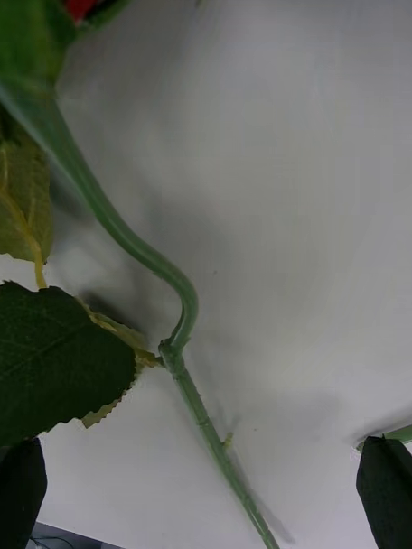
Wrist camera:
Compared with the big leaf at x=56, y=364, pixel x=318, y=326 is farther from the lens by 49 millimetres.
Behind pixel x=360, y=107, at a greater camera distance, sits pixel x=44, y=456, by 74 millimetres.
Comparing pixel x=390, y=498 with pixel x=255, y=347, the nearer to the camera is pixel x=390, y=498.
